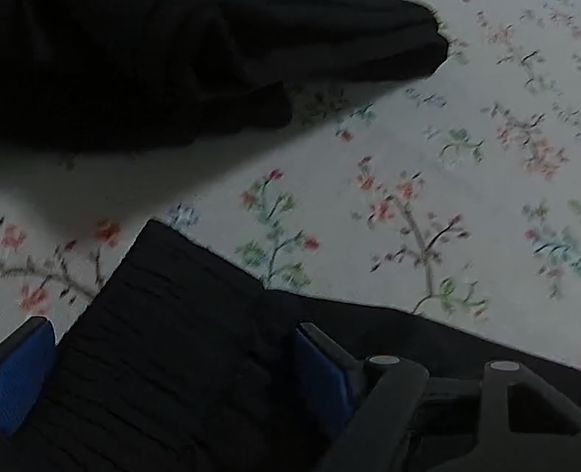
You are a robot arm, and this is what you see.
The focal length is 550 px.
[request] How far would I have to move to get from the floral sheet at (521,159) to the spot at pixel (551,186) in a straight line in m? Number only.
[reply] 0.022
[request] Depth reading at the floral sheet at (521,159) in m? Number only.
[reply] 0.278
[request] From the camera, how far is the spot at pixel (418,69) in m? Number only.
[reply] 0.277
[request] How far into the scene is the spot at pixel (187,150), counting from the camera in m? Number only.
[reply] 0.209
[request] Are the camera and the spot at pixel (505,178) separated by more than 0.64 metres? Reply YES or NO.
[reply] NO.
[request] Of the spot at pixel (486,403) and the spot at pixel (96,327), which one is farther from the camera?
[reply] spot at pixel (96,327)
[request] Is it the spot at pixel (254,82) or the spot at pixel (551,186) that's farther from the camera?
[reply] spot at pixel (551,186)
